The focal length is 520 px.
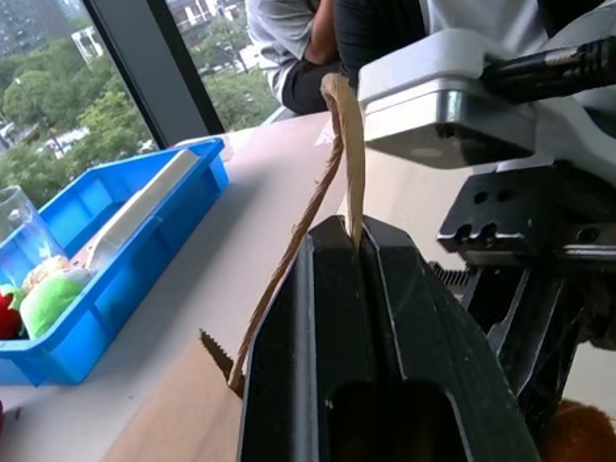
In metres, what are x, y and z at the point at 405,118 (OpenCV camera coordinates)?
(0.026, -0.030, 0.137)

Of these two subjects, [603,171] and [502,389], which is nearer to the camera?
[502,389]

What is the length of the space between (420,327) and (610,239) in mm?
102

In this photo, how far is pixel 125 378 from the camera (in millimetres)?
410

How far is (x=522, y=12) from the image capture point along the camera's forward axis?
0.823m

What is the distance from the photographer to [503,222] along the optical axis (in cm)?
15.2

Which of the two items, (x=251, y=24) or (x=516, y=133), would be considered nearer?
(x=516, y=133)

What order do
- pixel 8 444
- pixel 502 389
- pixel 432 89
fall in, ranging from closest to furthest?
pixel 502 389, pixel 432 89, pixel 8 444

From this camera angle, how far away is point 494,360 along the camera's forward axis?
64 millimetres

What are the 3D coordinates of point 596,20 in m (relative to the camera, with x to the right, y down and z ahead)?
(0.104, -0.076, 0.183)

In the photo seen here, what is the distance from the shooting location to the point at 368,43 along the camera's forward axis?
0.871m

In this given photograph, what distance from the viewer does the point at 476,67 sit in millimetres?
129

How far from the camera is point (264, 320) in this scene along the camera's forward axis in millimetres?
70

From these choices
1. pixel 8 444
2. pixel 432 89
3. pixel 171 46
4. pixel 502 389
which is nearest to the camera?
pixel 502 389

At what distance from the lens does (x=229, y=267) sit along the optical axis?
0.488 meters

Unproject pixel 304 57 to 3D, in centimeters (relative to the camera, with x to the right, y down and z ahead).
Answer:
(-0.9, -37.9, 111.4)

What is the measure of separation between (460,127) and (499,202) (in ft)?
0.131

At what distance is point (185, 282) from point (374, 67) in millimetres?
378

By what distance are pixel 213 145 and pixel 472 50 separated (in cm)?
52.1

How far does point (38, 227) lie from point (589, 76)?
52.7 centimetres

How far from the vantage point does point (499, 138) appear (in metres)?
0.137

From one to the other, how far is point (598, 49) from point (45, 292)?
1.473 feet

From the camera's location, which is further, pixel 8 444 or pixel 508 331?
pixel 8 444
